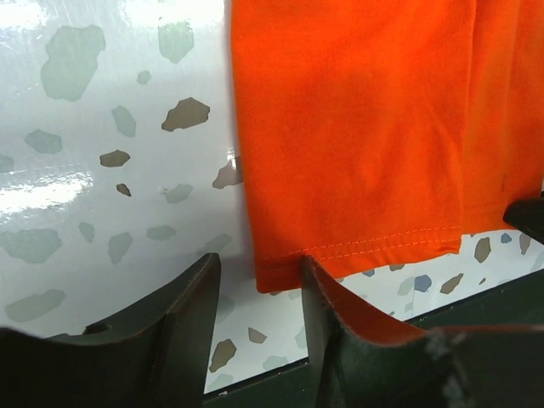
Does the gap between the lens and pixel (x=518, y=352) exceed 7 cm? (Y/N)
N.
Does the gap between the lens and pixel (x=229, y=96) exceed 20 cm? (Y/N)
N.
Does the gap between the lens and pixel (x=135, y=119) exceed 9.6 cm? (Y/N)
Y.
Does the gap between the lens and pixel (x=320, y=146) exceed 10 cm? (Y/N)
Y.
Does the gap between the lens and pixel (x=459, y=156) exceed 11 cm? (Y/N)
Y.
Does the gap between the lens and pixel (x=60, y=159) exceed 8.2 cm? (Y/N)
Y.
